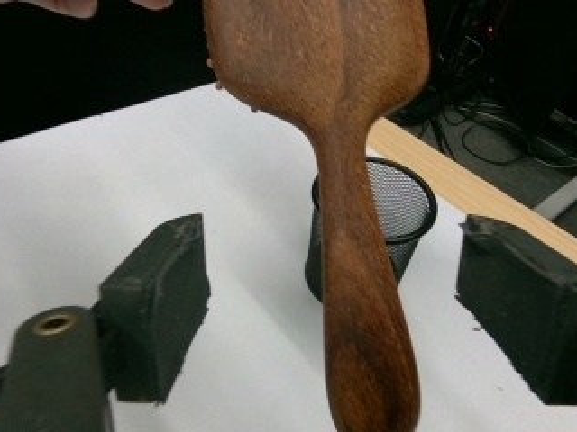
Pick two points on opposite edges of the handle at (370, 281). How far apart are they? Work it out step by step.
Real size ~ 2.3 cm
Opposite edges: (324, 285), (396, 280)
Apparent size = sqrt((396 - 324)**2 + (285 - 280)**2) = 72 px
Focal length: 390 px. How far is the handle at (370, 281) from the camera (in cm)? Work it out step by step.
Depth = focal length * real size / apparent size = 390 * 2.3 / 72 = 12.5 cm
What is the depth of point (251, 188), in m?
0.42
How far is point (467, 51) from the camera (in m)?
1.75
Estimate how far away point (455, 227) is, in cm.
40.0
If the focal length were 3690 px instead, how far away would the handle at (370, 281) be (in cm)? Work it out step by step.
Depth = focal length * real size / apparent size = 3690 * 2.3 / 72 = 117.9 cm
